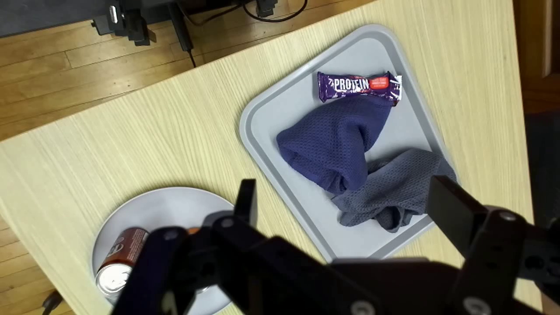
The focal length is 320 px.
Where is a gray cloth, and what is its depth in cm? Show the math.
Pixel: (390, 199)
Endpoints: (359, 223), (433, 153)
Apparent size = √((433 − 359)² + (223 − 153)²) = 102 px
Real size ≈ 18.0 cm
Depth = focal length × real size ÷ apparent size = 320 × 18.0 ÷ 102 = 56.5 cm
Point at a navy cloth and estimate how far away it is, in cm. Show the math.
Pixel: (323, 145)
Endpoints: (313, 181), (342, 98)
Apparent size = √((342 − 313)² + (181 − 98)²) = 88 px
Real size ≈ 14.5 cm
Depth = focal length × real size ÷ apparent size = 320 × 14.5 ÷ 88 = 52.7 cm
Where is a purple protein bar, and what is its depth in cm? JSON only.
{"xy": [382, 85], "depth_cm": 52.6}
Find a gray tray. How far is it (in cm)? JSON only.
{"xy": [366, 55], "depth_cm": 53.2}
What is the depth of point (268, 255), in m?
0.089
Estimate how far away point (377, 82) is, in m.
0.521
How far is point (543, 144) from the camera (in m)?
0.938
